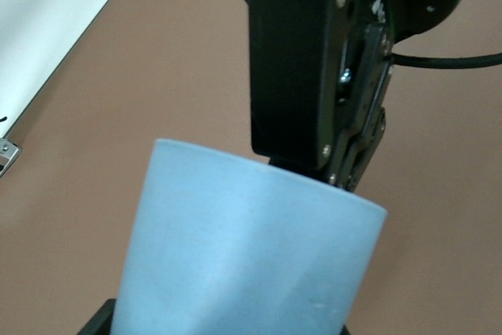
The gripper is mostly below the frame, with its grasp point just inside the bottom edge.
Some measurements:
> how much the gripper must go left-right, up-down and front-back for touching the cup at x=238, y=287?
1cm right; 5cm up; 7cm back
